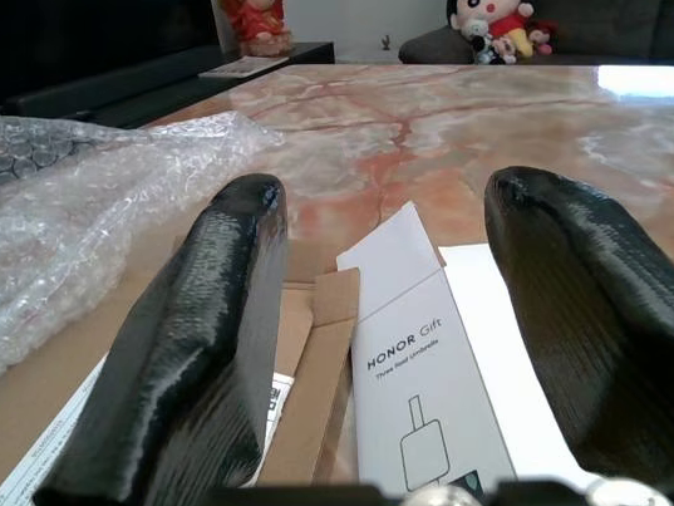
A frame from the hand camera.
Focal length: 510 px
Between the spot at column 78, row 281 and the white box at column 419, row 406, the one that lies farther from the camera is the spot at column 78, row 281.
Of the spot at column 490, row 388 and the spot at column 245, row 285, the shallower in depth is the spot at column 245, row 285.
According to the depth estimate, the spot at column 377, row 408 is 21.1 cm from the camera.
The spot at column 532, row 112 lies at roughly 55.1 cm from the camera.
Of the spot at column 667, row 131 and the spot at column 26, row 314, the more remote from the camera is the spot at column 667, row 131.
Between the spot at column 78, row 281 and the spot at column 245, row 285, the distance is 25.0 cm.
